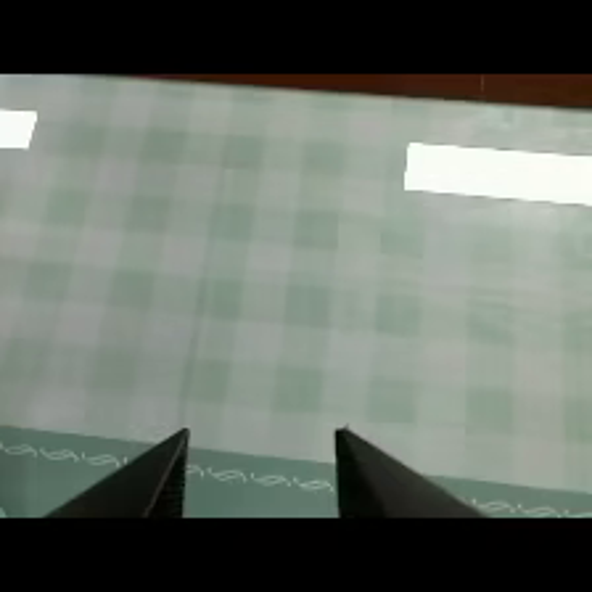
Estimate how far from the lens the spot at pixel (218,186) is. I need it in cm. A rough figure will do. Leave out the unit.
58

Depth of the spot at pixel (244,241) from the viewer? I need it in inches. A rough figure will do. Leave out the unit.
22

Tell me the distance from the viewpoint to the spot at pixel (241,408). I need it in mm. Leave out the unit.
503

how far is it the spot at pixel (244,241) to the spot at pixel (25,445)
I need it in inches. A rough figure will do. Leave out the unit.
10

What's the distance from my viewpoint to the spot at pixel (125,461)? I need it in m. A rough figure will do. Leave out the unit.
0.49

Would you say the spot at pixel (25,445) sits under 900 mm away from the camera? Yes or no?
yes

